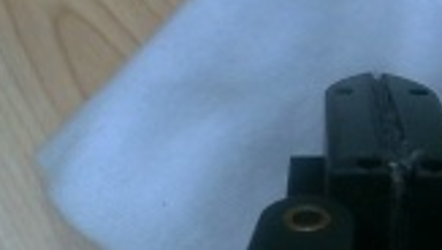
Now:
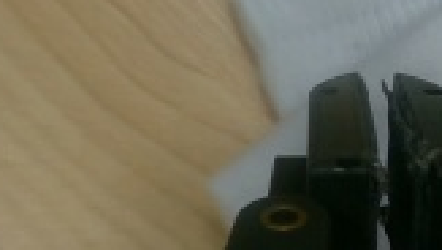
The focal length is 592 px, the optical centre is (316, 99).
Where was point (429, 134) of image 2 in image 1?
on the gripper
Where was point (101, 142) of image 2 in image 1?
out of view
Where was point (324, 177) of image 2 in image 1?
on the gripper
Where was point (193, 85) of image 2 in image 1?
out of view
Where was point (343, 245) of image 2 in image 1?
on the gripper
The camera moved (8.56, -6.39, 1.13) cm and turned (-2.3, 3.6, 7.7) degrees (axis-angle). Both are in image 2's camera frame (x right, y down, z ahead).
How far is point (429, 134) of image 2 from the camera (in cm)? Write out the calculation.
Match in image 1: it moves with the camera, so can't triangulate
Depth by eye ≈ 8.5 cm
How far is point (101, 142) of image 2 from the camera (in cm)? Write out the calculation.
Match in image 1: out of view, so can't triangulate
Depth by eye ≈ 13.4 cm
